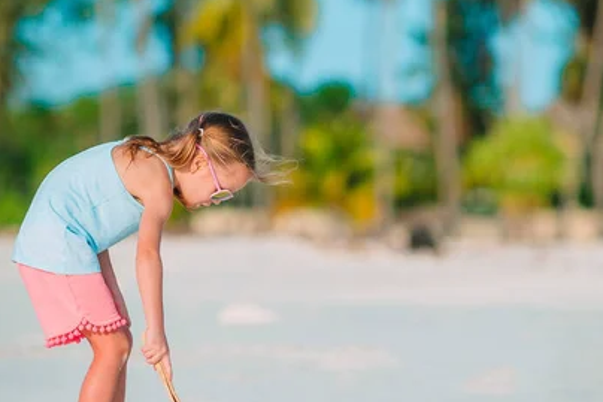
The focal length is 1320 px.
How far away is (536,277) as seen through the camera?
19297mm

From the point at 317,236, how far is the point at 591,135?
11.9 metres

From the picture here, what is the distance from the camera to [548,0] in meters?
45.0

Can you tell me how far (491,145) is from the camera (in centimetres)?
3742

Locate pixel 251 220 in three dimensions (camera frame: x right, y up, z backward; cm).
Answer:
(-153, -59, -4040)

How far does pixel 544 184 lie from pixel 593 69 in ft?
19.5

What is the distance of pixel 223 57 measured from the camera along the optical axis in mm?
43674

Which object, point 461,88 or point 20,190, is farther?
point 20,190

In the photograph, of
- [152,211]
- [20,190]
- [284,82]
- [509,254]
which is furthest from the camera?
[20,190]

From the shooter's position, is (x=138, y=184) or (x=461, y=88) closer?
(x=138, y=184)

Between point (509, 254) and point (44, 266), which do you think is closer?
point (44, 266)

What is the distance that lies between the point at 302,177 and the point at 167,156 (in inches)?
1343

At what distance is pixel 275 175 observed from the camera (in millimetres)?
4562

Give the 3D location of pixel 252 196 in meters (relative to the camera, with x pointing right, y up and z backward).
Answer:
(-1.85, 0.17, -50.58)

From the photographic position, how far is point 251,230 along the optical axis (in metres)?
37.8

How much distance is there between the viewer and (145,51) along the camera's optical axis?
39.4 meters

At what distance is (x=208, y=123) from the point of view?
4479mm

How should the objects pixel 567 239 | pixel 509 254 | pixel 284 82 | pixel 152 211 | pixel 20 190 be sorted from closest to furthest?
1. pixel 152 211
2. pixel 509 254
3. pixel 567 239
4. pixel 284 82
5. pixel 20 190

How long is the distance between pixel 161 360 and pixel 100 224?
0.50 metres

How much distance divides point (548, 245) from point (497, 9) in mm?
14119

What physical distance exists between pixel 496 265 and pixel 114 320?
1929cm

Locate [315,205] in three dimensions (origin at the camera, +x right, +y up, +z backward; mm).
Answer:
(412, -130, -38413)

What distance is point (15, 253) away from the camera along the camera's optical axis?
4.42 metres
